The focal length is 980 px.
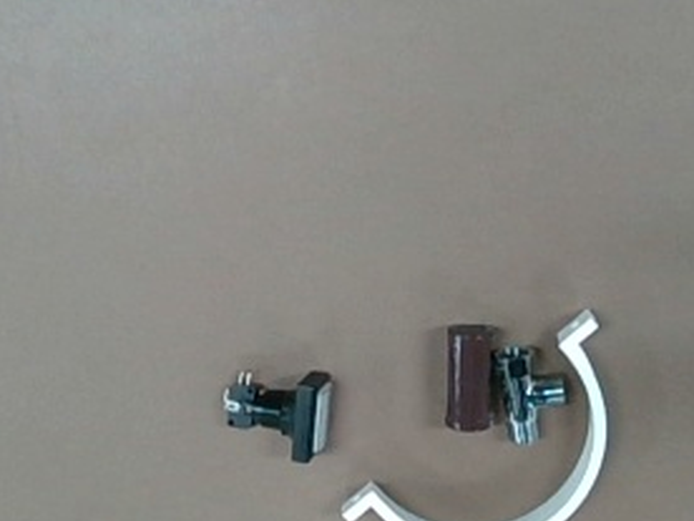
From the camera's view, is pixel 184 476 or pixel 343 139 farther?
pixel 184 476

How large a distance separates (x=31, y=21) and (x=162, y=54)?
0.08 metres

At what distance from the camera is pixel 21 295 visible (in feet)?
2.04

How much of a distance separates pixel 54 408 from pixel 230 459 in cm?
11.9

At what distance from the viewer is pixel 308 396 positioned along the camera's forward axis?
585 mm

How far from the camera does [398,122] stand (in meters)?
0.58

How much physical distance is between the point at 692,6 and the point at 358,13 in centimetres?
19.4

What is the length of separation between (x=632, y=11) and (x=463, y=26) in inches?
3.85

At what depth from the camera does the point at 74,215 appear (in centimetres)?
61.1

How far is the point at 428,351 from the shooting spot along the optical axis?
607 millimetres

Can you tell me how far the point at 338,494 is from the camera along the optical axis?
0.63 meters

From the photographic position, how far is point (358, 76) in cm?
58.2

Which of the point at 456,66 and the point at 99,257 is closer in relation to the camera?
the point at 456,66

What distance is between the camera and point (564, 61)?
22.49 inches

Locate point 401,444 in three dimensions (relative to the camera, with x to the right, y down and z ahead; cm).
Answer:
(3.4, 11.7, 61.8)

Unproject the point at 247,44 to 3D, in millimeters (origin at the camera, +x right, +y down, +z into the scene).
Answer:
(-59, -129, 585)

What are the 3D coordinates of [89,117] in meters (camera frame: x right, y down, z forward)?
(-0.158, -0.088, 0.600)

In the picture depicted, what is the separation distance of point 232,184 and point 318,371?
0.13 meters

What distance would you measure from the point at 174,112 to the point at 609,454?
0.34 metres

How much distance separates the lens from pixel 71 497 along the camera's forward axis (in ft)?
2.11
